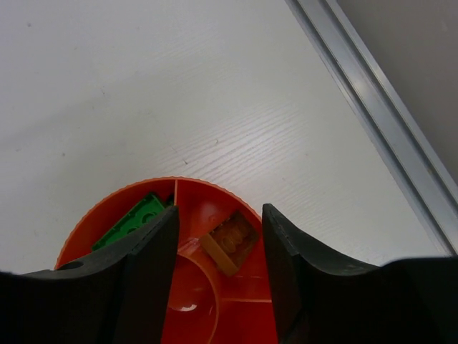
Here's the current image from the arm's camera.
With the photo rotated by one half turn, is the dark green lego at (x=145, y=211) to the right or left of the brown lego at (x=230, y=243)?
Right
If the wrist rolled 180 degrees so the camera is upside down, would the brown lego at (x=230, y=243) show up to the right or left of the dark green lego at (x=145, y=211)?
Left
